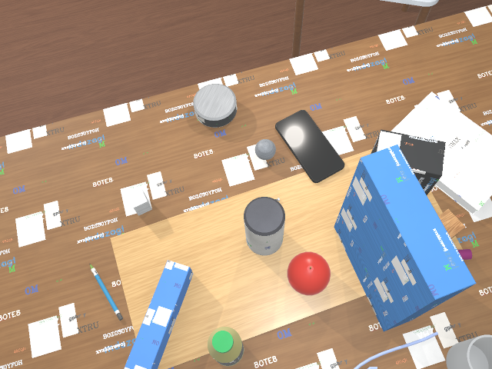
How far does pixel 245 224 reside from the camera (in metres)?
0.80

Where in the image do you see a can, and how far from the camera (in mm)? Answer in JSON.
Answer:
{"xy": [264, 225], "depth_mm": 789}

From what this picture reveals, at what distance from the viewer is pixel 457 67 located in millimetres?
1042

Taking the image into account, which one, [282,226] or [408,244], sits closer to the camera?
[408,244]

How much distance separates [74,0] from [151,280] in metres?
1.65

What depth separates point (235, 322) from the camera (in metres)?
0.85

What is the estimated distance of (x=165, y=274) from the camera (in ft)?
2.76

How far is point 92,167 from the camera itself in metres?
0.98

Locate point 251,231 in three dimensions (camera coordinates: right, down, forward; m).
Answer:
(0.009, 0.074, 0.790)

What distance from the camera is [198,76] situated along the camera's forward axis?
194.6 cm

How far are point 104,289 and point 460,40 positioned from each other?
87.2 cm

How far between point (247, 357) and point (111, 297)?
0.26 metres

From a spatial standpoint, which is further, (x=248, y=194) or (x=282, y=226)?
(x=248, y=194)

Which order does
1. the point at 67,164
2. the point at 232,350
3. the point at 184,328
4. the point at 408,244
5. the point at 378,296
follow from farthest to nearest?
the point at 67,164
the point at 184,328
the point at 378,296
the point at 232,350
the point at 408,244

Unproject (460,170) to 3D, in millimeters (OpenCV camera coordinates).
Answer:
(391, -26, 923)

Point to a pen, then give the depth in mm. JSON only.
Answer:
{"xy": [106, 293], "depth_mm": 873}

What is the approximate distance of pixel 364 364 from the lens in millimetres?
816

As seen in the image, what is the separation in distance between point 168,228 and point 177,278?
0.12m

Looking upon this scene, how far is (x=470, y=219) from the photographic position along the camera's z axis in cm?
91.1
